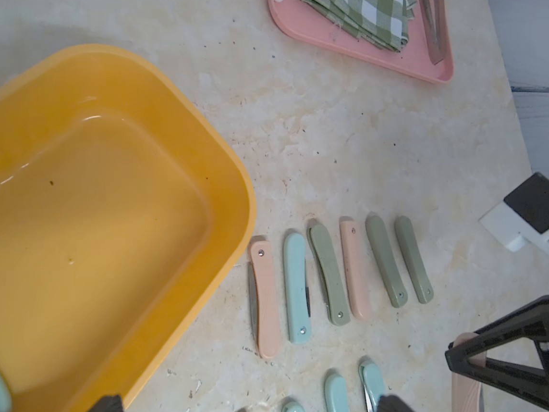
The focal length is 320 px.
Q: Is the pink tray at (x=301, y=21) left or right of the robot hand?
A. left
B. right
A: B
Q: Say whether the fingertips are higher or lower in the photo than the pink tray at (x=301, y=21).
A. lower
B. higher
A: A
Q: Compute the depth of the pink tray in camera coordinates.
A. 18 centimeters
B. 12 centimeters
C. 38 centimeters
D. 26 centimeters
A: C
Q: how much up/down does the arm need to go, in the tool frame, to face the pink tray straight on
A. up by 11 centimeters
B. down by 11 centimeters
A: A
